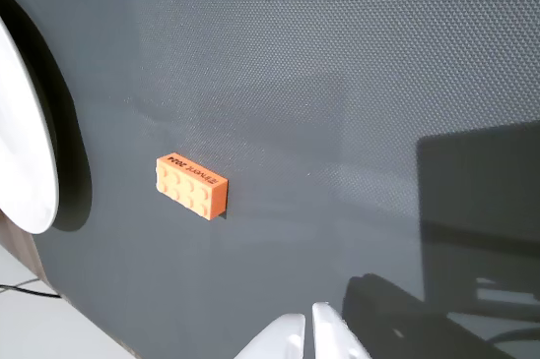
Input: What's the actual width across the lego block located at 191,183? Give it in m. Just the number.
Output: 0.020
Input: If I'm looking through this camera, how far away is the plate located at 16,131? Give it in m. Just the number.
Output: 0.259
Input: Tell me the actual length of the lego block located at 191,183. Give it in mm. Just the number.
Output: 39
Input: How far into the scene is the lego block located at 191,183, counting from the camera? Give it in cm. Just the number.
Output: 15.4
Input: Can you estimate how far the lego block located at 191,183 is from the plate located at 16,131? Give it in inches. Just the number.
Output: 7.6
